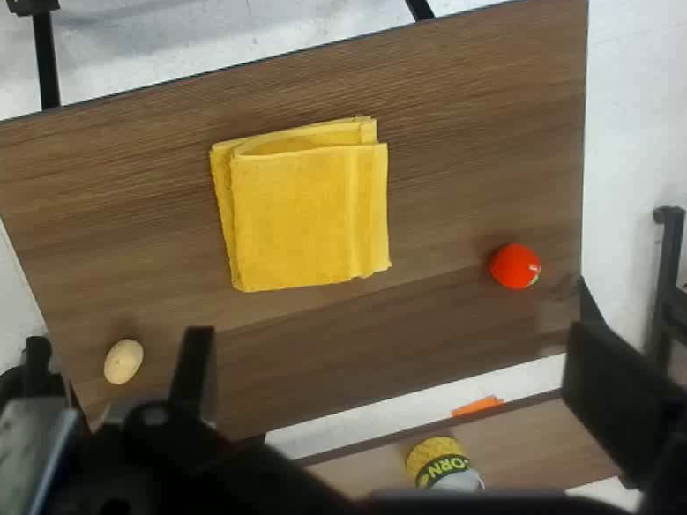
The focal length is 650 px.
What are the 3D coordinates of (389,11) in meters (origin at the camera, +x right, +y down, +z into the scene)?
(0.086, -0.479, 1.285)

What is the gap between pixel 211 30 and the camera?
1.222 m

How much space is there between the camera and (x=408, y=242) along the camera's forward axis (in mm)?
736

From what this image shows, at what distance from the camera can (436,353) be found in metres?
0.811

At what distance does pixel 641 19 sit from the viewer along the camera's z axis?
1392 millimetres

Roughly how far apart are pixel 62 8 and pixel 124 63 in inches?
5.51

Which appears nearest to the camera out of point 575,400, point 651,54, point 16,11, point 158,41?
point 575,400

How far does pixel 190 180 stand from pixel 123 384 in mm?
262

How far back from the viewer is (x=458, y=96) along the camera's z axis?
0.678 m

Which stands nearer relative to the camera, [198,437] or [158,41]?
[198,437]

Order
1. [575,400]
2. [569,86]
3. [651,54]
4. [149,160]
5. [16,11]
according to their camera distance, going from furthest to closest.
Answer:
1. [651,54]
2. [569,86]
3. [149,160]
4. [16,11]
5. [575,400]

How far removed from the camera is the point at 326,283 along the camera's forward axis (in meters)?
0.736

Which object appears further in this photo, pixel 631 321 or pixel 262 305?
pixel 631 321

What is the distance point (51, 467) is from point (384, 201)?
59.8 centimetres

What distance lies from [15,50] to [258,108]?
0.771m

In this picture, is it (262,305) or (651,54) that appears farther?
(651,54)

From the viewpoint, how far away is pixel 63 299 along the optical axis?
67.0 cm

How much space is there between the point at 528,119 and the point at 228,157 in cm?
31.9

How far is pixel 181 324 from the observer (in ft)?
2.347

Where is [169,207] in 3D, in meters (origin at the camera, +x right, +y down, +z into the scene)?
(-0.179, -0.051, 0.655)

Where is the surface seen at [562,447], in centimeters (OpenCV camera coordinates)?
(30.1, 26.4, 92.0)

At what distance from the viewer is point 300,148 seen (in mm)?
644

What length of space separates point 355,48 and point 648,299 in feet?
4.354
